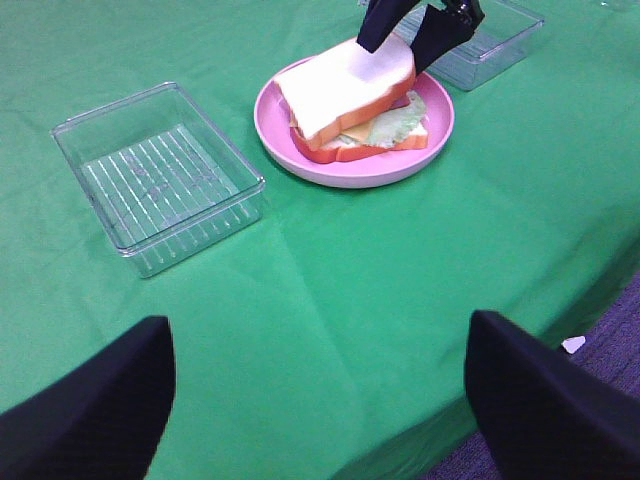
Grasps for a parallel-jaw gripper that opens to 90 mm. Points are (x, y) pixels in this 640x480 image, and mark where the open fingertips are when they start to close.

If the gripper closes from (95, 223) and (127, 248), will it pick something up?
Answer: No

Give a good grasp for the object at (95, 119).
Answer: [[197, 161], [240, 141]]

